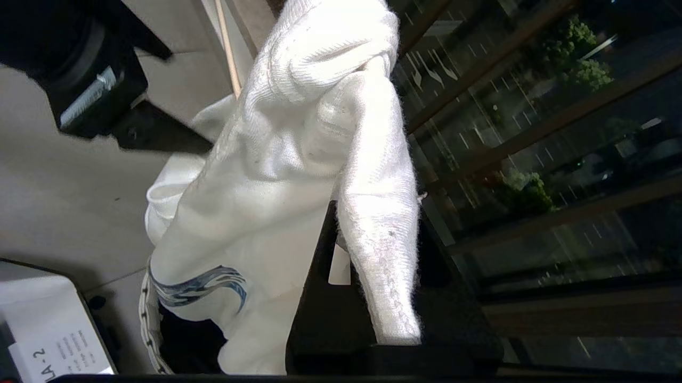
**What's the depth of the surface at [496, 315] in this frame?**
roughly 62.8 cm

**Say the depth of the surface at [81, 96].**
roughly 17.2 cm

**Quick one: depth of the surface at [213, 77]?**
roughly 108.2 cm

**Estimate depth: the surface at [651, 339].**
roughly 46.1 cm

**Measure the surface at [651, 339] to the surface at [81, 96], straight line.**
roughly 67.2 cm

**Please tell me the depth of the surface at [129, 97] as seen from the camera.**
roughly 17.8 cm

